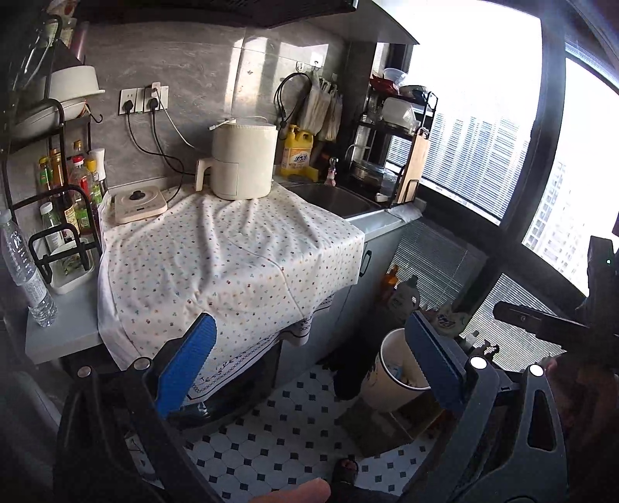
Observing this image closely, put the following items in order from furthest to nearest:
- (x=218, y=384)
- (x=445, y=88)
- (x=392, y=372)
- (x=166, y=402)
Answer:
(x=445, y=88) > (x=392, y=372) > (x=218, y=384) > (x=166, y=402)

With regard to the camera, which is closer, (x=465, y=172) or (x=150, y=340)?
(x=150, y=340)

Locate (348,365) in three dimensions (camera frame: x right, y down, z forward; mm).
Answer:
(243, 718, 1318)

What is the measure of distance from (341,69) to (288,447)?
192.3cm

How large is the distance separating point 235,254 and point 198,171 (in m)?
0.38

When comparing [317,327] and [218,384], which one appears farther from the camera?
[317,327]

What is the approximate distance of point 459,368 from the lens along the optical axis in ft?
0.23

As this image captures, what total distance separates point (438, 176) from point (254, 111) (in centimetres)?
90.5

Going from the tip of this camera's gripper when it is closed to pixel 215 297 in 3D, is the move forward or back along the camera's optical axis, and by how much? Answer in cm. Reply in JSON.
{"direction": "forward", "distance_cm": 29.4}

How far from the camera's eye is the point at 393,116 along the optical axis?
2.788 ft

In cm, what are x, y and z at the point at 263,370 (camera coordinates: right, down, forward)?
(-17.1, 46.3, 80.2)

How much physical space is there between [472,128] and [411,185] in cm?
44.9

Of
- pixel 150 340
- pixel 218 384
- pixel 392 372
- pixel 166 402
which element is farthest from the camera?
pixel 392 372

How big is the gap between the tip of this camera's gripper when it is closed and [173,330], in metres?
0.37

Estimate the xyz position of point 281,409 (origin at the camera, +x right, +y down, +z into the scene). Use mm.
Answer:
(-142, 834, 1019)

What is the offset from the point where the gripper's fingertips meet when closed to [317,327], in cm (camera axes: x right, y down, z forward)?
(3.6, 28.7, 79.3)

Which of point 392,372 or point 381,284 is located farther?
point 381,284

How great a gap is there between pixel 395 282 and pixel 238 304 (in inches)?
38.10

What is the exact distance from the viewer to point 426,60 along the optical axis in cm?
83.4

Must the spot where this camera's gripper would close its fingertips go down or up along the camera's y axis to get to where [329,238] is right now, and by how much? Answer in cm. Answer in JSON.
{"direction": "up", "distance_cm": 6.0}

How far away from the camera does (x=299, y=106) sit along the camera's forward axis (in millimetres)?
976

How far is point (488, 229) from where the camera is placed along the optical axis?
86.3 centimetres

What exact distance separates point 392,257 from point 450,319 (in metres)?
0.45

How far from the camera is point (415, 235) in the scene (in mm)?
1155

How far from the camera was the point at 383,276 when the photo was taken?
46.37 inches

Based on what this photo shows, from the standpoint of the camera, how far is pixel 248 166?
70.6 centimetres

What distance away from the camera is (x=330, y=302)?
0.81 m
